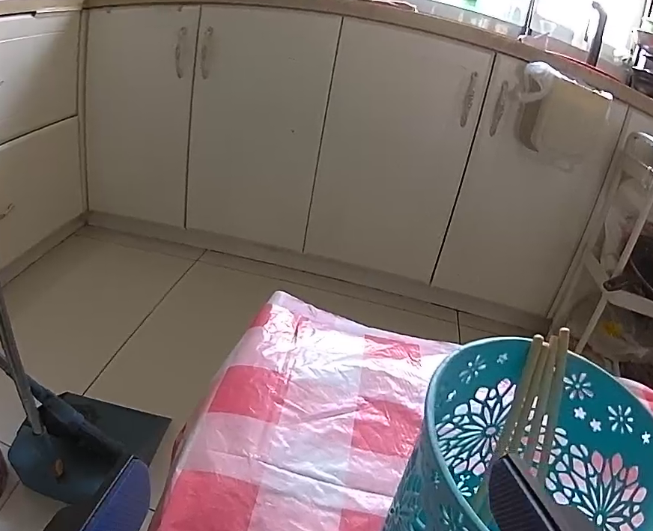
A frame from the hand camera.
Prompt: what is distance of the spot at pixel x=18, y=25 to the camera
Response: 83 cm

Prompt: what is distance of the spot at pixel x=227, y=207 to the camera
Response: 130 cm

Prompt: what is distance of the spot at pixel x=564, y=300 to the camera
Response: 117 cm

Prompt: what is distance of the spot at pixel x=557, y=472 to the camera
Response: 22 cm

